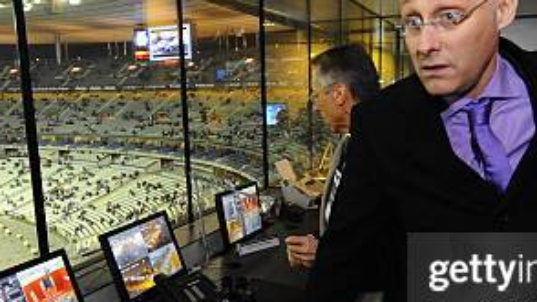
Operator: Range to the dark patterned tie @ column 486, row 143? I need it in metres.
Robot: 0.88 m.
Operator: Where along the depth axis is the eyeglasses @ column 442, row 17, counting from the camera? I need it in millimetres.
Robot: 845 mm.
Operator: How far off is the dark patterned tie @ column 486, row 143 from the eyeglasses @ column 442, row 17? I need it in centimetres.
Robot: 22 cm.
